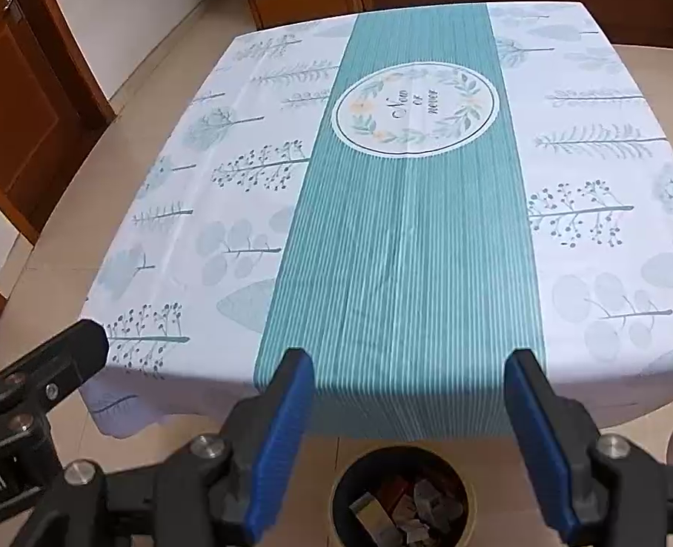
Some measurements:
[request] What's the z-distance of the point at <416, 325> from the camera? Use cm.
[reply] About 35 cm from the camera.
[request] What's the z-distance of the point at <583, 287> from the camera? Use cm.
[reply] About 33 cm from the camera.
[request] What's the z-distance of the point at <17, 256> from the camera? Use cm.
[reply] About 165 cm from the camera.
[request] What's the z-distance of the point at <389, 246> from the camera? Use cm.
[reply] About 40 cm from the camera.
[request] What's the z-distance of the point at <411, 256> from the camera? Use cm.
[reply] About 39 cm from the camera.
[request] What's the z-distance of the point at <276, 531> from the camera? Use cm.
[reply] About 88 cm from the camera.
